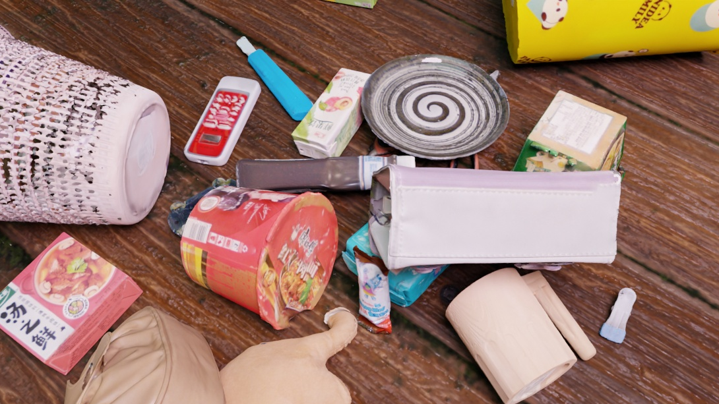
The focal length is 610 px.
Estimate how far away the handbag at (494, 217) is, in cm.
55.1
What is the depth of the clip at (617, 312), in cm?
61.7
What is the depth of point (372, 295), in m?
0.59
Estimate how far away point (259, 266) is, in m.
0.56
